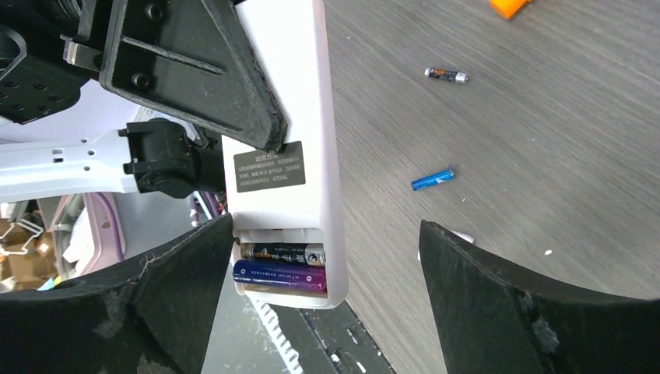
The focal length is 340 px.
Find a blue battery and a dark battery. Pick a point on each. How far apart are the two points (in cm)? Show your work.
Blue battery: pixel (443, 175), depth ≈ 32.3 cm
Dark battery: pixel (301, 253), depth ≈ 13.7 cm
Difference in the image plane ≈ 12.5 cm
Depth difference = 32.3 − 13.7 = 18.6 cm
Straight-line distance = √(difference in the image plane² + depth difference²) = √(12.5² + 18.6²) = 22.4 cm
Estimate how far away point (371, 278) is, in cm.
36.9
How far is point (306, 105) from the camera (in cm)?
12.9
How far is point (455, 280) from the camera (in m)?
0.106
